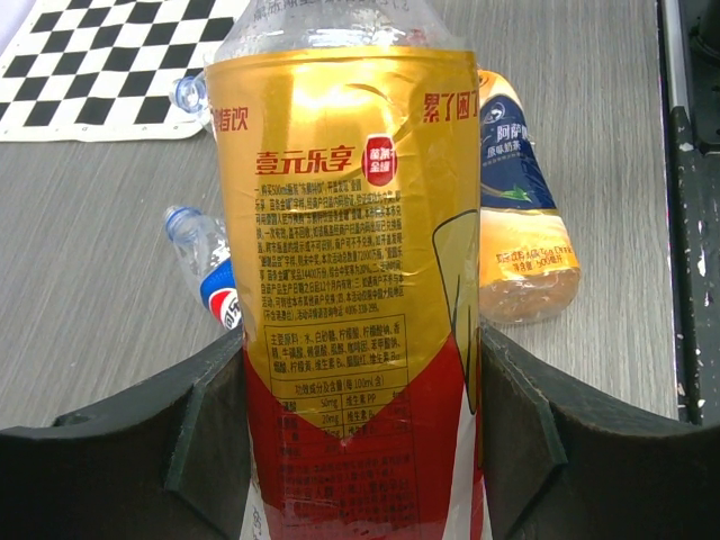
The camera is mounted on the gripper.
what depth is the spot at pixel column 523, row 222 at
28.8 cm.
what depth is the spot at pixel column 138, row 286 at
41.4 cm.
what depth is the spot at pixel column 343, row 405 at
10.2 cm.
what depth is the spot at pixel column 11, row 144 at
53.8 cm.
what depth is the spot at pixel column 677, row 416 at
27.7 cm.
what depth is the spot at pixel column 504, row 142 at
32.4 cm.
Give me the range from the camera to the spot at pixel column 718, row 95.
34.5 cm.
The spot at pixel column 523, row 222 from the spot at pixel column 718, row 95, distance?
20.1 cm.
